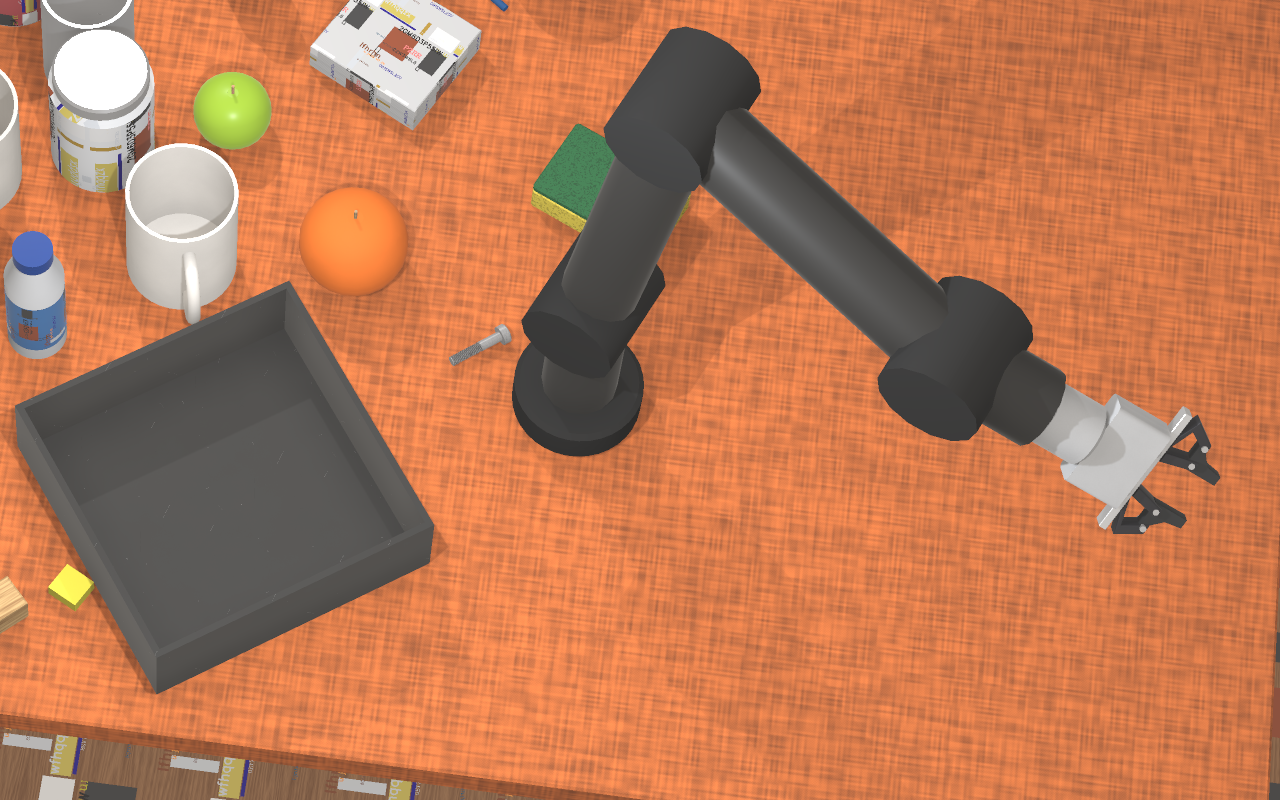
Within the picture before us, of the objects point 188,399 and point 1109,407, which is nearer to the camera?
point 1109,407

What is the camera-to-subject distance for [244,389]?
344.1 centimetres

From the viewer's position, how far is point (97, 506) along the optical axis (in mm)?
3387

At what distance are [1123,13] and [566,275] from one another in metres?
0.631

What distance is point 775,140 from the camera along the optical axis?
301.5 cm

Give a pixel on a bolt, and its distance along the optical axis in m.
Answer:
[483, 344], 3.467 m

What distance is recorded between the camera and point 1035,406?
301.6 centimetres

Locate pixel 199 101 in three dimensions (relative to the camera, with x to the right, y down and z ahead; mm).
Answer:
(-339, -230, 3500)

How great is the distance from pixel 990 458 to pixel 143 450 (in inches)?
25.36

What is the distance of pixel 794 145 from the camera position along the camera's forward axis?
3582 mm

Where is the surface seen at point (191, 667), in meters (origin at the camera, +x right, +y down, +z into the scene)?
(-0.328, 0.195, 3.319)

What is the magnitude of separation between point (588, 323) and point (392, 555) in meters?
0.233

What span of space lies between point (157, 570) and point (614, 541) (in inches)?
13.48

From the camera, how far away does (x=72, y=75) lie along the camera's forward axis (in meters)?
3.406

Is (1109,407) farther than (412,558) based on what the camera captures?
No

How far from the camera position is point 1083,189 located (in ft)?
11.774

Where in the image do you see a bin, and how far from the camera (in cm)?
(223, 486), 340.4 cm

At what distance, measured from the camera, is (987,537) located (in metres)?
3.447
